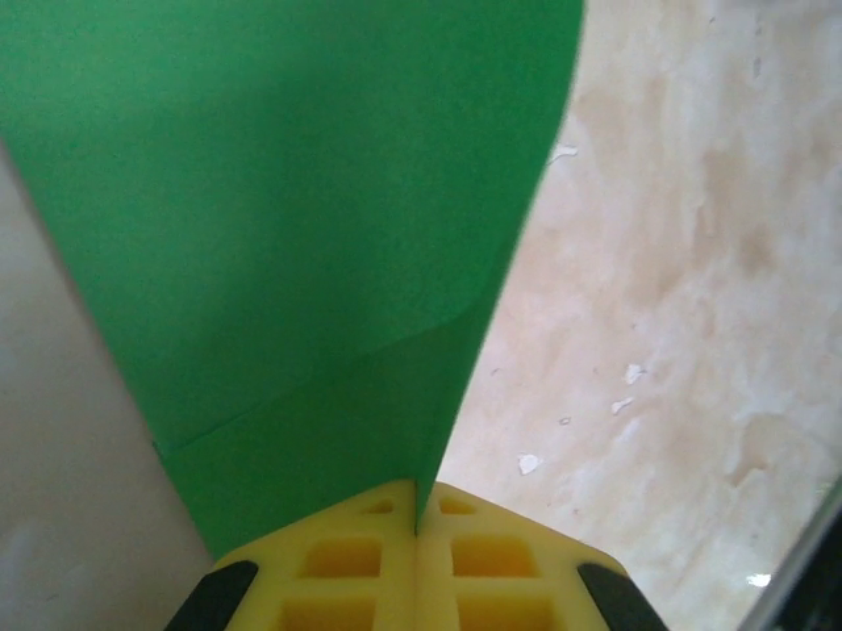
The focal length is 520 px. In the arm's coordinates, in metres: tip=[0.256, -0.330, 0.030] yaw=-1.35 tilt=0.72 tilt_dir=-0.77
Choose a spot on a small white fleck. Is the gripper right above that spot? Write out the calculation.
Small white fleck: at (528, 463)
Spot straight below the gripper: (380, 486)
Offset right in the image ≈ 0.045 m
Offset up in the image ≈ -0.005 m (measured in the arm's xy plane; from this camera angle, the point appears above the landing spot)
Image right, in the arm's axes = (cos(yaw), sin(yaw)) = (cos(-1.35), sin(-1.35)) = (0.219, -0.976)
Image up, in the arm's axes = (-sin(yaw), cos(yaw)) = (0.976, 0.219)
Move = offset right · image right + offset up · image up = 0.045 · (0.219, -0.976) + (-0.005) · (0.976, 0.219) = (0.005, -0.045) m
Goal = tip + move = (0.256, -0.330) + (0.005, -0.045) = (0.261, -0.375) m
Length of the move = √(0.005² + (-0.045)²) = 0.045 m
Lined up (within 0.02 m)? 0.045 ≥ 0.02, so no
